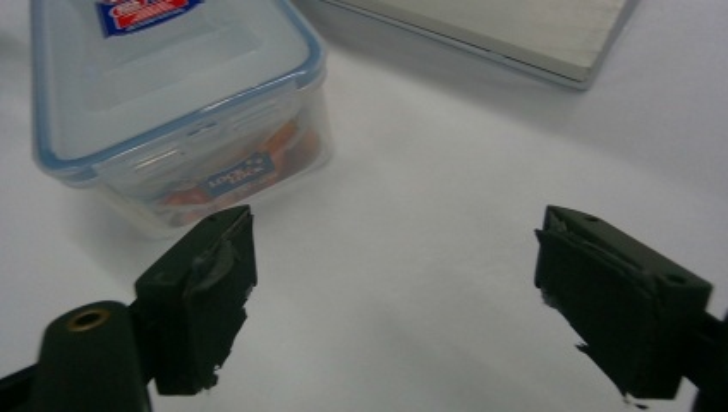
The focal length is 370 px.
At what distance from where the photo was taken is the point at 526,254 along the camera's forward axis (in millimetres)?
177

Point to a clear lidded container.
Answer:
(172, 95)

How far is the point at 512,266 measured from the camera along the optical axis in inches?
6.85

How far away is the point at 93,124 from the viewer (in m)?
0.150

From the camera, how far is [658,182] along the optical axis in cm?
18.7

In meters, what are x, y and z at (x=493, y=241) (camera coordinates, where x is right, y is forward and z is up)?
(0.063, 0.181, -0.017)

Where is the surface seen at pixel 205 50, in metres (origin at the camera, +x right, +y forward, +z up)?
(-0.072, 0.169, 0.071)

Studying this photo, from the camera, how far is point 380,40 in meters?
0.271

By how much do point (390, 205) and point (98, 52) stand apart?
0.157 m

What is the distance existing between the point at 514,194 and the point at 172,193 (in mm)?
168

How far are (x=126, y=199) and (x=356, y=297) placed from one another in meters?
0.109

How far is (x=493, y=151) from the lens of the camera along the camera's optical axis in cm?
20.8

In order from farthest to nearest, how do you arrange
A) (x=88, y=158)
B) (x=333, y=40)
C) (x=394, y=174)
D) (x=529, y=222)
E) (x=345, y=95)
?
(x=333, y=40)
(x=345, y=95)
(x=394, y=174)
(x=529, y=222)
(x=88, y=158)

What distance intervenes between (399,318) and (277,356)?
56mm

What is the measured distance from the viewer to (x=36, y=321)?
0.594 feet

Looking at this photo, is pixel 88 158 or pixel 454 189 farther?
pixel 454 189

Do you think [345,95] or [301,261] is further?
[345,95]

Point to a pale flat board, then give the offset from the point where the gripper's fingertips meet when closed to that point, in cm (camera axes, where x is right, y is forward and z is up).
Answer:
(515,30), offset (9.0, 12.7, 12.0)

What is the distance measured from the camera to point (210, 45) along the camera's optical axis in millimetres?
171
